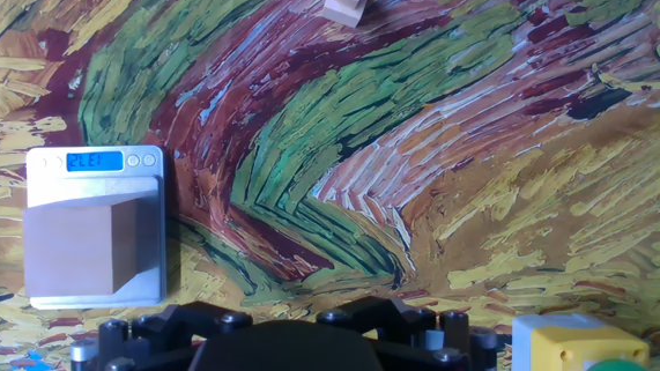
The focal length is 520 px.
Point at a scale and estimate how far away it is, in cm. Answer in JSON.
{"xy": [78, 175], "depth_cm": 40.4}
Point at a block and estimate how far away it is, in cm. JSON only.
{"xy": [80, 230], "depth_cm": 34.0}
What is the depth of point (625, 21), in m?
0.42
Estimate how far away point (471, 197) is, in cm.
42.1
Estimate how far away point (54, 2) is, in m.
0.41
